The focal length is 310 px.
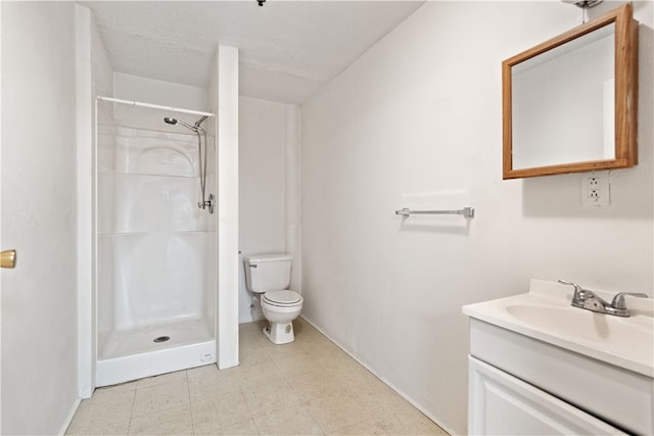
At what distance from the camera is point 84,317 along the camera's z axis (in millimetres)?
1887

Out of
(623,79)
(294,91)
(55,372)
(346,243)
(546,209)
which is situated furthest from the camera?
(294,91)

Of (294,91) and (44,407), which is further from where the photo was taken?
(294,91)

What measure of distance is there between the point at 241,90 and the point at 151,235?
5.31 feet

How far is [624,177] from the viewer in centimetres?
99

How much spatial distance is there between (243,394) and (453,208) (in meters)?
1.68

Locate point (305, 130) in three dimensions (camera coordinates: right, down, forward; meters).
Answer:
(-0.23, -0.93, 3.28)

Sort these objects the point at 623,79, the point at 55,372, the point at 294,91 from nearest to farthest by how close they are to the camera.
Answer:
the point at 623,79 → the point at 55,372 → the point at 294,91

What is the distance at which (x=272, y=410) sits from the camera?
1784mm

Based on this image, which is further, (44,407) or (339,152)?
(339,152)

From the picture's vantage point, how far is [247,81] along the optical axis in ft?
9.27

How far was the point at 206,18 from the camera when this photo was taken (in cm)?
192

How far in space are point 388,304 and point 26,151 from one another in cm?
198

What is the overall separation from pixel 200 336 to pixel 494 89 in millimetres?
2615

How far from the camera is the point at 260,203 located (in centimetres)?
330

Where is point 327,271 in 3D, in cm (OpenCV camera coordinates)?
(0, 49, 286)

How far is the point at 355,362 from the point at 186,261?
1.81m

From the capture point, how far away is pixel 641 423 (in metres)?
0.68

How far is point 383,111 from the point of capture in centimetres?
208

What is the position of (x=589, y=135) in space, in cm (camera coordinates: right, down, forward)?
(90, -28, 106)

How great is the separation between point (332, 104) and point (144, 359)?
96.5 inches

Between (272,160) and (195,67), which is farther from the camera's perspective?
(272,160)

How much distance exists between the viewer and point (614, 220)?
1019mm
